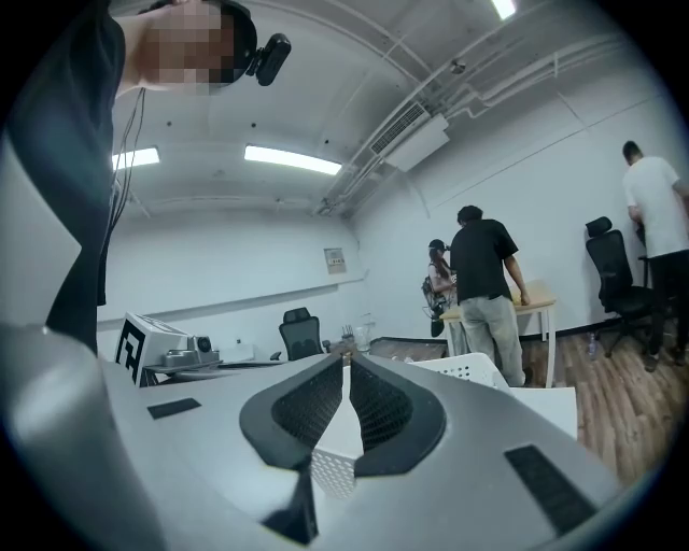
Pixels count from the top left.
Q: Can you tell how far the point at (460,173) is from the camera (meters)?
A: 1.82m.
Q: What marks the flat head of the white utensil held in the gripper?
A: It is covered with rows of small holes.
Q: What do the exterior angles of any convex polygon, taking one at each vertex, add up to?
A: They always add up to 360 degrees.
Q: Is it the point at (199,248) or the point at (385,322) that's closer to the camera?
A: The point at (199,248).
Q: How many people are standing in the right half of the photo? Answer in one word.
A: Three
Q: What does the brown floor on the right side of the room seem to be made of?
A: Wood or wood-look planks
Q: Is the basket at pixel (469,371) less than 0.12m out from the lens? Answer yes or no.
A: No.
